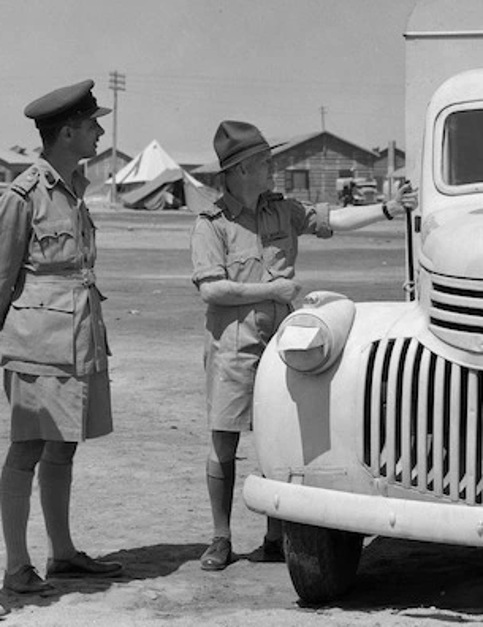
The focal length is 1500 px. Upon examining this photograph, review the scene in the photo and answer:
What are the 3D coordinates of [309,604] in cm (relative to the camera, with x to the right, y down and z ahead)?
(26, 112, 584)

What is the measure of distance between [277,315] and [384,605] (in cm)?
136

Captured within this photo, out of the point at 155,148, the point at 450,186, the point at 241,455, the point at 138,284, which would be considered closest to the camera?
the point at 450,186

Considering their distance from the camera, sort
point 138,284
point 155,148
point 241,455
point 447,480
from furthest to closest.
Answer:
point 155,148 → point 138,284 → point 241,455 → point 447,480

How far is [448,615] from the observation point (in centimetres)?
559

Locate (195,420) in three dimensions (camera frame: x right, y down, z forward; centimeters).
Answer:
(-31, 71, 1004)

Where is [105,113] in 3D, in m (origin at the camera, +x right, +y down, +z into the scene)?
(-0.56, -0.82, 6.12)

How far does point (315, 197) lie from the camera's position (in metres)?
75.8

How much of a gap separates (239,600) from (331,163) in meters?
73.3

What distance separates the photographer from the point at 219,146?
6429mm

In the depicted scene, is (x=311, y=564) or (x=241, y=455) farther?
(x=241, y=455)

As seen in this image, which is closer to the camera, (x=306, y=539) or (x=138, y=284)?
(x=306, y=539)

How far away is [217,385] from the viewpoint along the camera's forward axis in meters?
6.40

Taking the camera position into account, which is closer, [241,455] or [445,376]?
[445,376]

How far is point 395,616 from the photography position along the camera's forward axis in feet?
18.3

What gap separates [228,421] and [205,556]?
573 mm

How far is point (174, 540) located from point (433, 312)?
2000 mm

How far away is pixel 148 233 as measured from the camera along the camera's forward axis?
127 ft

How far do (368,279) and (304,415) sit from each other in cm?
1587

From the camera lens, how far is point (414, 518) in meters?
5.26

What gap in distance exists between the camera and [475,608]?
5.72 m

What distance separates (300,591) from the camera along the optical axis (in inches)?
229

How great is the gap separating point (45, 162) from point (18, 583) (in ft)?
5.49
